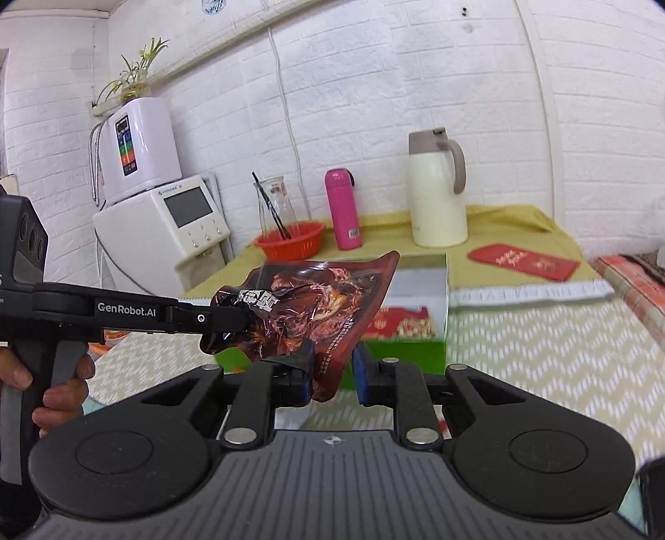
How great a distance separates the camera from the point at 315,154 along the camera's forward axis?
30.57 inches

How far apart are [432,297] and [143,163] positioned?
80.1cm

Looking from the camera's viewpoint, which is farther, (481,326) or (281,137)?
(281,137)

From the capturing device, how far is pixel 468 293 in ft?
1.40

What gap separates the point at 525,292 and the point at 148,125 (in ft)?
3.17

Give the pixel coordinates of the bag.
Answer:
(319, 307)

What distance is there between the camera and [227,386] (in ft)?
0.27

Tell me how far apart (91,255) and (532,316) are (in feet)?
4.23

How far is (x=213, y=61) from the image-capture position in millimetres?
739

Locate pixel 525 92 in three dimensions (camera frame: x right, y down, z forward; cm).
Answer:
(45.8, -42.4, 54.3)

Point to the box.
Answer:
[415,353]

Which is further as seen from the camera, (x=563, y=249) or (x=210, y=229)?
(x=210, y=229)

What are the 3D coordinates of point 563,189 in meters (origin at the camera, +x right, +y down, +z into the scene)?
(0.570, -0.200, 0.595)

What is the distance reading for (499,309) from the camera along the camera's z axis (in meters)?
0.37

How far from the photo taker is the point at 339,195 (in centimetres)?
71.3

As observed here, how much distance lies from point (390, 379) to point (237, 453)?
55mm

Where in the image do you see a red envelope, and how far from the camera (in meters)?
(523, 260), 0.486 meters

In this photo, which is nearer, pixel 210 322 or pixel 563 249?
pixel 210 322

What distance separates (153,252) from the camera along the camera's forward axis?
0.78m

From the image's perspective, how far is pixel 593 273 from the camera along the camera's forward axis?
1.257 feet
